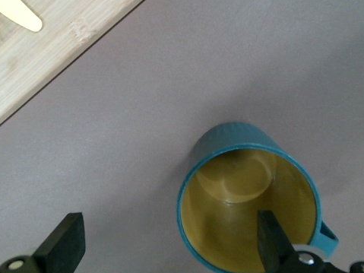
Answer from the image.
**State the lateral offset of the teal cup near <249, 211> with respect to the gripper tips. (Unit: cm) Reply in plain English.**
Looks like 6.1 centimeters to the right.

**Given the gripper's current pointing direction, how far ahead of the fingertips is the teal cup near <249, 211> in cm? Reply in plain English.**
7.7 centimeters forward.

